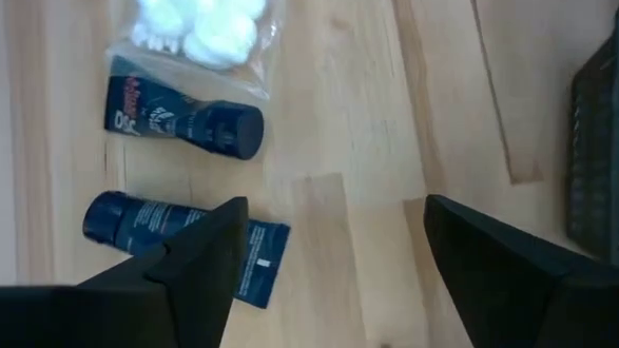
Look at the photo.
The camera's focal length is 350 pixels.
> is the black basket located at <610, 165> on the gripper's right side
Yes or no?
yes
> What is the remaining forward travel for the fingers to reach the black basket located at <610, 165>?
2.4 cm
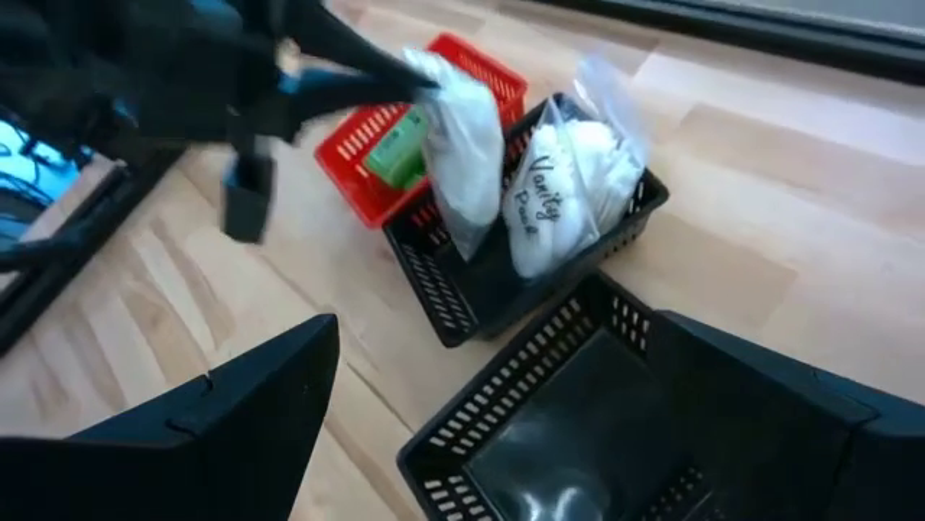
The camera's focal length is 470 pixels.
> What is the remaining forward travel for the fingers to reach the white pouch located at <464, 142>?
14.9 cm
